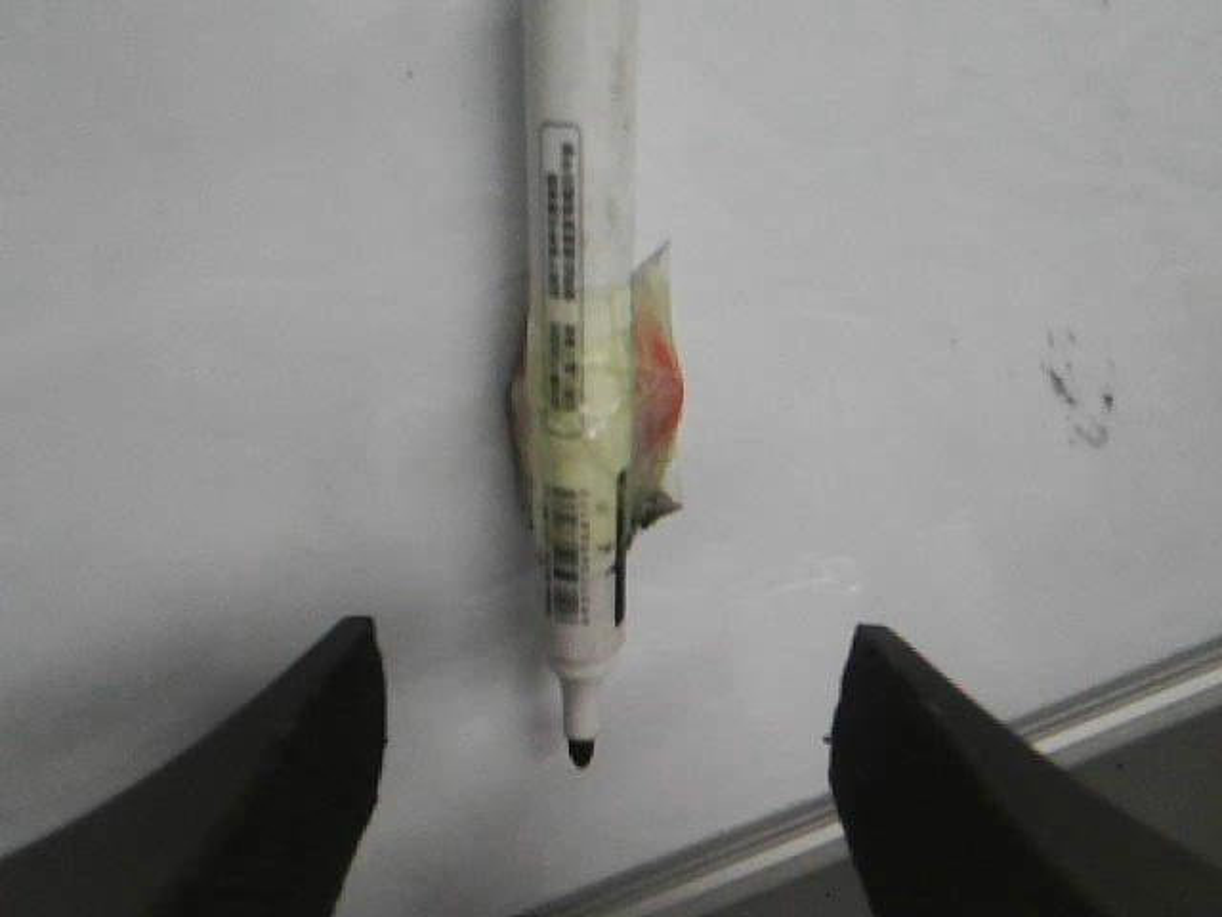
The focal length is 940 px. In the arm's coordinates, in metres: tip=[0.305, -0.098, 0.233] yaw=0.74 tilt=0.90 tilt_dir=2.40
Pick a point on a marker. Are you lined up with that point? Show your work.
Marker: at (579, 39)
Spot straight below the gripper: (645, 827)
Error right in the image: about -0.003 m
Error up in the image: about 0.074 m
Image right, in the arm's axes = (cos(yaw), sin(yaw)) = (cos(0.74), sin(0.74)) = (0.738, 0.674)
Image up, in the arm's axes = (-sin(yaw), cos(yaw)) = (-0.674, 0.738)
Move = error right * image right + error up * image up = -0.003 * (0.738, 0.674) + 0.074 * (-0.674, 0.738) = (-0.052, 0.053) m
Goal = tip + move = (0.305, -0.098) + (-0.052, 0.053) = (0.253, -0.045) m
Length of the move = sqrt((-0.052)^2 + 0.053^2) = 0.074 m
Lined up (within 0.02 m)? 0.074 >= 0.02, so no
